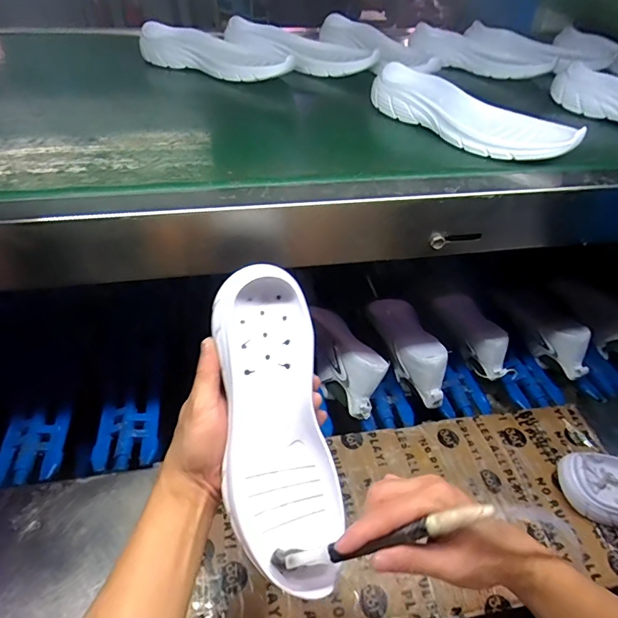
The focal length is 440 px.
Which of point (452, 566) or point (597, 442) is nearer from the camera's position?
point (452, 566)

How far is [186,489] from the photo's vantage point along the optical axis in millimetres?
366

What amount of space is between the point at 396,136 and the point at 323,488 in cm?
46.4

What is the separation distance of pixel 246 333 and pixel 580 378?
68.6cm

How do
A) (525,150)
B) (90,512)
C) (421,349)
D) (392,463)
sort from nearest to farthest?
(525,150) < (90,512) < (392,463) < (421,349)

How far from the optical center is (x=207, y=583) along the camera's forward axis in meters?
0.516

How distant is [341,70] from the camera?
2.301 ft

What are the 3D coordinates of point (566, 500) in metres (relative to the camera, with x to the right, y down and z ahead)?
(0.356, 0.266, 0.603)

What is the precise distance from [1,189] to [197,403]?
284 millimetres

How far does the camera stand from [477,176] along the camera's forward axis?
0.485 m

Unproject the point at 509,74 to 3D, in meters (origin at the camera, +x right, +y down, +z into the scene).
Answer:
(0.353, -0.412, 0.766)

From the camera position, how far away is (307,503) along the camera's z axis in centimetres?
39.3

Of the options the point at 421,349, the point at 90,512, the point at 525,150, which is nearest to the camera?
the point at 525,150

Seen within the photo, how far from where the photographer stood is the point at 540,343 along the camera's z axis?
81.1cm

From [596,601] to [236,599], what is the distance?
1.207ft

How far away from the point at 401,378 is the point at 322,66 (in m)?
0.542

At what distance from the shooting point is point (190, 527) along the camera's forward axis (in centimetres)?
35.5

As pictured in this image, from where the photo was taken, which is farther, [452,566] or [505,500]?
[505,500]

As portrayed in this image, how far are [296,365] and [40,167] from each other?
0.342 metres

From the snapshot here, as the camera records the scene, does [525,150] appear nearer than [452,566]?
No

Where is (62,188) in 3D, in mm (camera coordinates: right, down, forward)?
(-245, -120, 432)

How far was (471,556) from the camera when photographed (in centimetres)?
32.5

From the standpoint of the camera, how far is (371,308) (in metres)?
0.837
